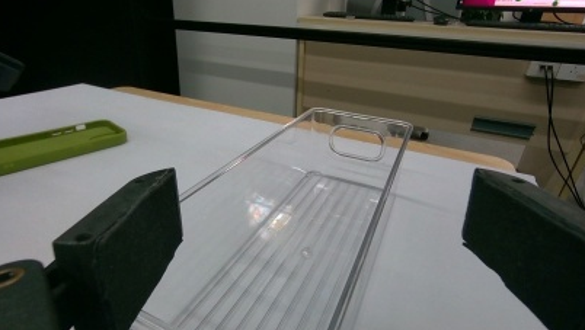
* **pixel of the tray:** (306, 227)
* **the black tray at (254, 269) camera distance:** No black tray in view.
* **direct distance the spot at (120, 50)–the spot at (285, 183):** 150.4 cm.
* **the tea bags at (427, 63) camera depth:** No tea bags in view.
